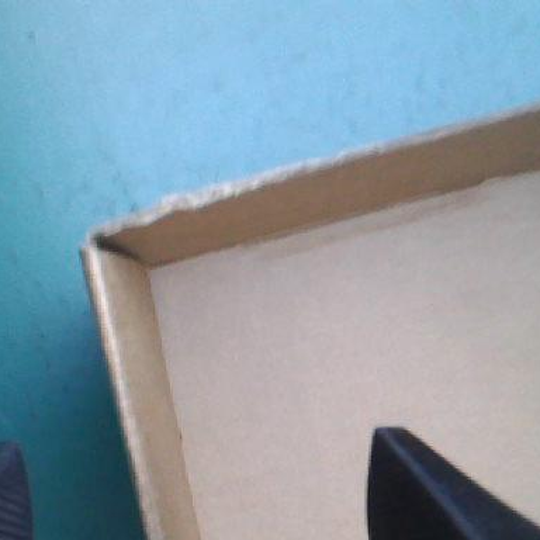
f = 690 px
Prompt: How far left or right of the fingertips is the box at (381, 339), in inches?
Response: 3 in to the right.

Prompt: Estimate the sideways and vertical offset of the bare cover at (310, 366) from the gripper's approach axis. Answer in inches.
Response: 2 in to the right; 2 in down.

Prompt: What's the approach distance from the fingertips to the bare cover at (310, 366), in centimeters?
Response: 14 cm.

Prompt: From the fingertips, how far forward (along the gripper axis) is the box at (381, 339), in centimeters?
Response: 14 cm.

